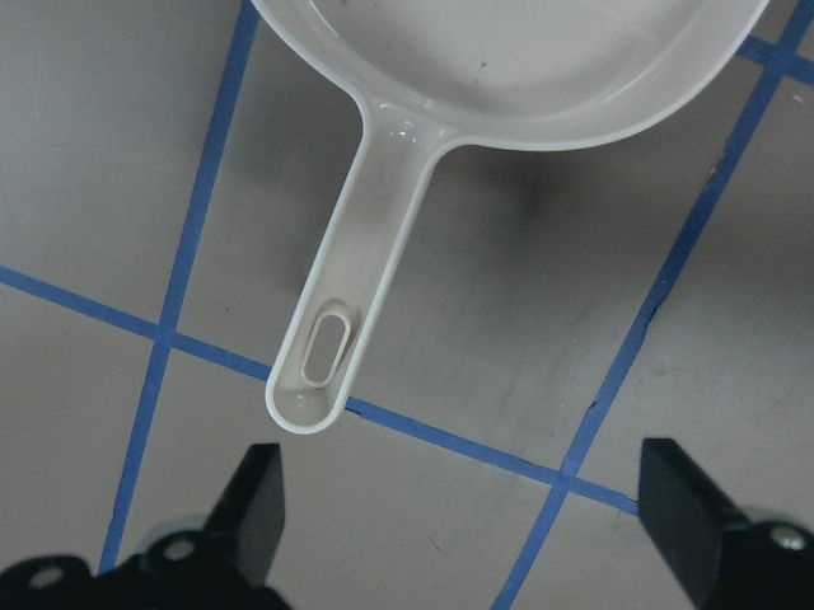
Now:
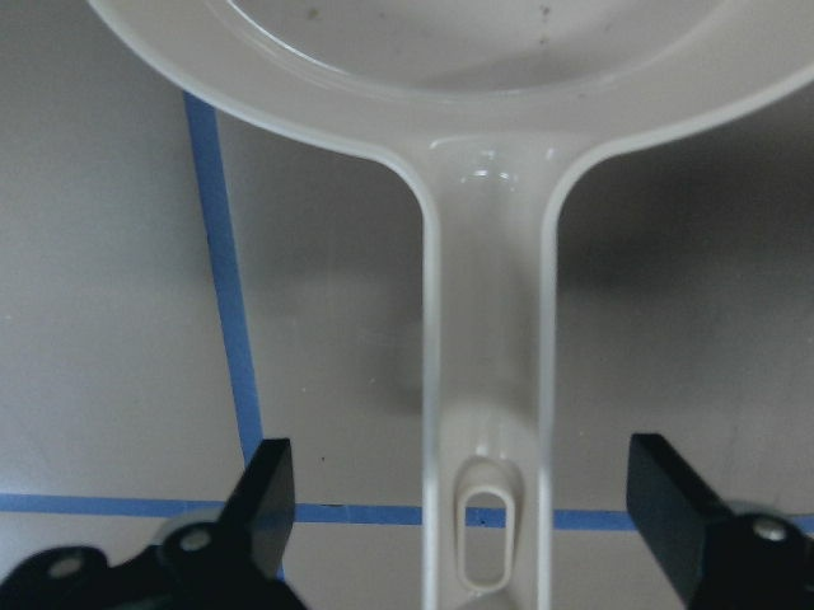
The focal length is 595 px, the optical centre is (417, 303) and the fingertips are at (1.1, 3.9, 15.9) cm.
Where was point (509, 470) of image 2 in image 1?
[354, 313]
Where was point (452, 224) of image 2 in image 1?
[374, 155]
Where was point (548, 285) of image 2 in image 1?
[414, 205]
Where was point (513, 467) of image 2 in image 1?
[357, 311]
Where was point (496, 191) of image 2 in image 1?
[406, 146]
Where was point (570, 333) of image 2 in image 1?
[429, 280]
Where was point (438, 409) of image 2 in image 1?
[326, 253]
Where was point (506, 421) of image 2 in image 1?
[363, 283]
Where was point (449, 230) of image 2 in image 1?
[371, 158]
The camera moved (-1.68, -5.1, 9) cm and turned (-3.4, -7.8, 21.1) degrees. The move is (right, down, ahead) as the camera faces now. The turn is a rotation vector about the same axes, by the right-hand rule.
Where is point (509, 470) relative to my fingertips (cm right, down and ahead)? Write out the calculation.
Match in image 1: (354, 313)
Lens distortion: small
Corrected for the turn = (354, 313) rotated by (3.4, 7.8, -21.1) degrees = (435, 286)
Parallax in y = 286 − 470 = -184 px
Pixels from centre = 286 − 303 = -17 px
Depth = (focal length × move down − pixels from centre × move ahead) / parallax = (595 × (-5.1) − (-17) × 9) / (-184) = (-3034.5 − (-153)) / (-184) = -2881.5 / (-184) = 15.7 cm
Right of the camera = (x − centre x) × depth / focal length = (509 − 417) × 15.7 / 595 = 2.4 cm
Down from the camera = (y − centre y) × depth / focal length = (470 − 303) × 15.7 / 595 = 4.4 cm
Offset = (right, down, depth) − fingertips = (2.4, 4.4, 15.7) − (1.1, 3.9, 15.9) = (1.3, 0.5, -0.2) cm
Would the fingertips close on that exact spot? yes
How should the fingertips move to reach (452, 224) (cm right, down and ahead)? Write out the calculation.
Match in image 1: (374, 155)
Lens distortion: small
Corrected for the turn = (374, 155) rotated by (3.4, 7.8, -21.1) degrees = (396, 130)
Parallax in y = 130 − 224 = -94 px
Pixels from centre = 130 − 303 = -173 px
Depth = (focal length × move down − pixels from centre × move ahead) / parallax = (595 × (-5.1) − (-173) × 9) / (-94) = (-3034.5 − (-1557)) / (-94) = -1477.5 / (-94) = 15.7 cm
Right of the camera = (x − centre x) × depth / focal length = (452 − 417) × 15.7 / 595 = 0.9 cm
Down from the camera = (y − centre y) × depth / focal length = (224 − 303) × 15.7 / 595 = -2.1 cm
Offset = (right, down, depth) − fingertips = (0.9, -2.1, 15.7) − (1.1, 3.9, 15.9) = (-0.2, -6.0, -0.2) cm
Would the fingertips close on that exact spot? no
